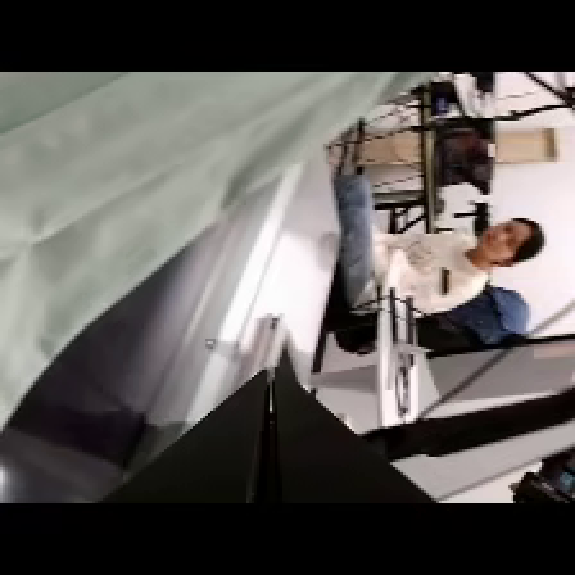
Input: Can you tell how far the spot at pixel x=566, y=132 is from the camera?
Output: about 4.21 meters
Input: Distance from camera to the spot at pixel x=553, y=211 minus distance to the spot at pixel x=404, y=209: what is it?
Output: about 0.79 meters
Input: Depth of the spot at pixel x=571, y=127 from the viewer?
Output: about 4.22 meters
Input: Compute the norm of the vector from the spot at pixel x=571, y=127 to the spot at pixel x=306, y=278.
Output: about 4.08 meters
